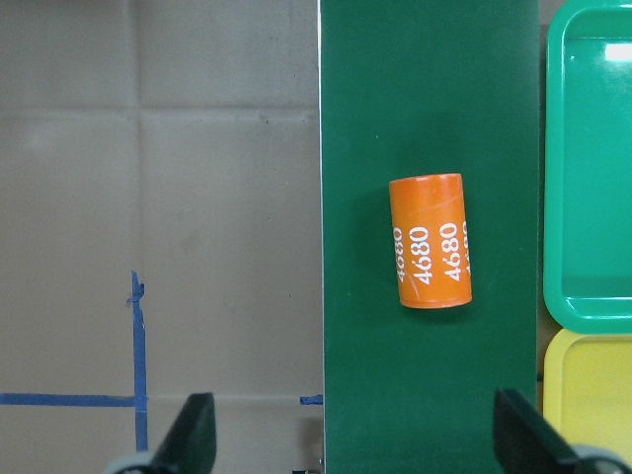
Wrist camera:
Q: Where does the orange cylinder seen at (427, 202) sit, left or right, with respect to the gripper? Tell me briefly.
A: Right, as far as I can tell.
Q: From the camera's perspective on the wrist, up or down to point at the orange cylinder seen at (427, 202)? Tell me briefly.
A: Looks like up.
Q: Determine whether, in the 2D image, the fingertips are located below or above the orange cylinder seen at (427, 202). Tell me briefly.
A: In the 2D image, the fingertips are below the orange cylinder seen at (427, 202).
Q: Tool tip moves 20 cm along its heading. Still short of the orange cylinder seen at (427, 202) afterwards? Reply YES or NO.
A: NO
